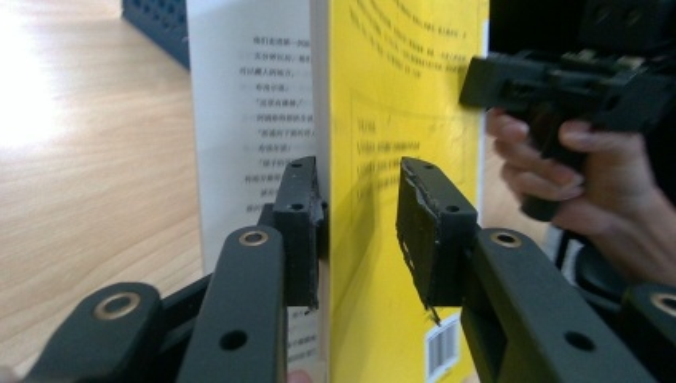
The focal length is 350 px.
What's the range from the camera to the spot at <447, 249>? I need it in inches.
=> Its depth is about 3.2 in.
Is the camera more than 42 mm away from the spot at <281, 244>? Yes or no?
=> yes
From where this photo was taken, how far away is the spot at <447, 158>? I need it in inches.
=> It's 6.8 in away.
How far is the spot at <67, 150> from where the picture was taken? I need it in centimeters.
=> It's about 24.0 cm away.
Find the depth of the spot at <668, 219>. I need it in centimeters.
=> Looks like 23.6 cm.
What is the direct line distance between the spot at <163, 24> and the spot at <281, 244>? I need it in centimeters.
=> 39.7 cm
